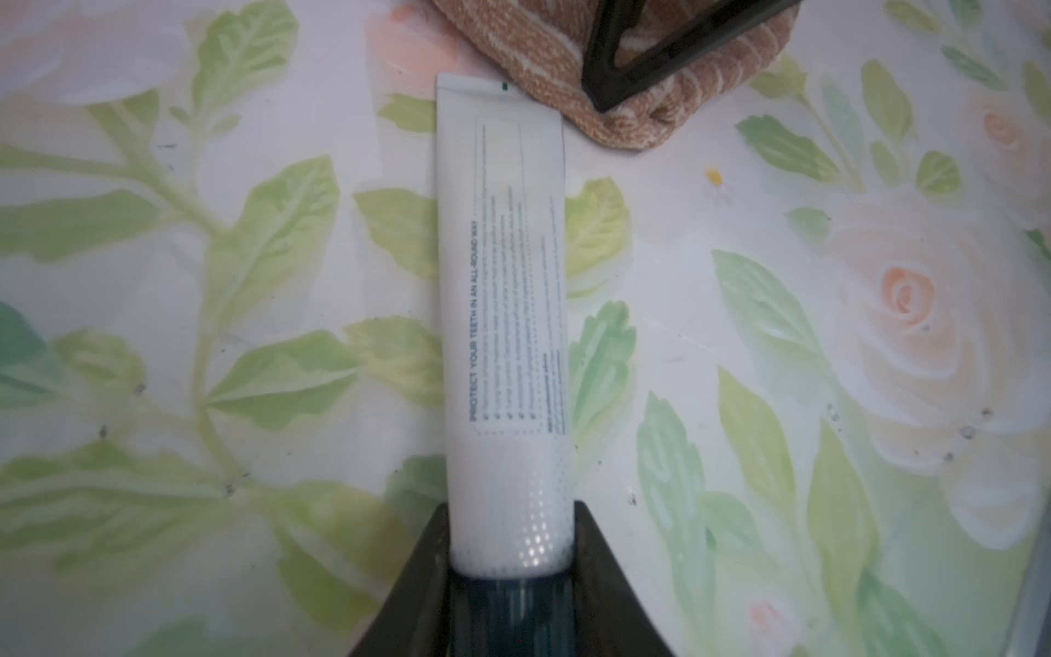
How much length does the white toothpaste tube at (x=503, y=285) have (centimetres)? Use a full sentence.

At full length, the white toothpaste tube at (x=503, y=285) measures close to 14.7 centimetres.

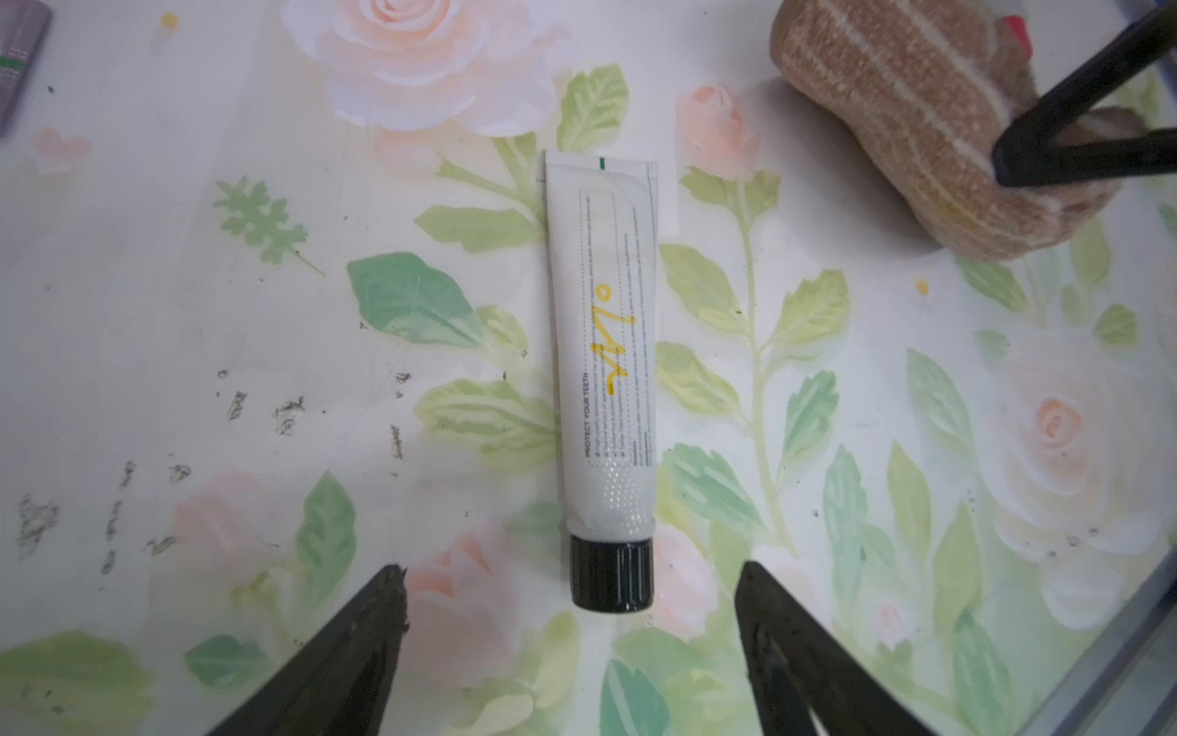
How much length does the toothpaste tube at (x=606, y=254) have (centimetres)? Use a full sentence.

At full length, the toothpaste tube at (x=606, y=254) measures close to 15.8 centimetres.

